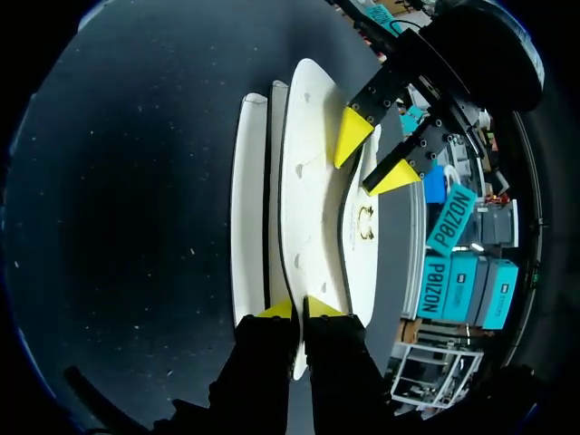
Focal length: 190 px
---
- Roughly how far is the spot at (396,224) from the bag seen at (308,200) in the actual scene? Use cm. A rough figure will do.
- Roughly 34 centimeters.
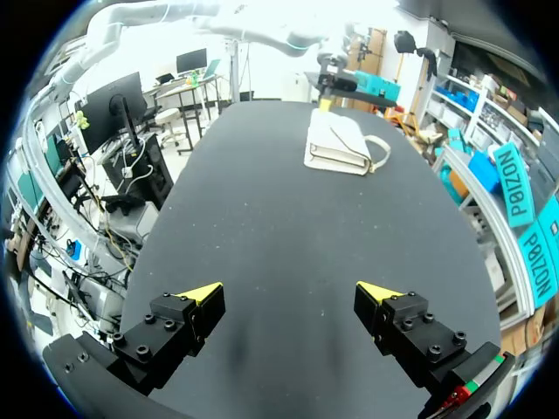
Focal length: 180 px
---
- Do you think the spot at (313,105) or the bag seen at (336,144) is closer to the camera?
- That would be the bag seen at (336,144).
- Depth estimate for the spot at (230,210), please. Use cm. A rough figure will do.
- Somewhere near 29 centimeters.
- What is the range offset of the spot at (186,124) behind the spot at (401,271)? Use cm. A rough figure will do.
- My estimate is 129 centimeters.
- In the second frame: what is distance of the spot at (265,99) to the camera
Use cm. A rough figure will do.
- The depth is 278 centimeters.
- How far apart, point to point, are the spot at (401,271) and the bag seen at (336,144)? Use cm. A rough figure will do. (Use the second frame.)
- Roughly 26 centimeters.
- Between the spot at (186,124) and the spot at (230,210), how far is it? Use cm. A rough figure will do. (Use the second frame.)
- Best guess: 182 centimeters.
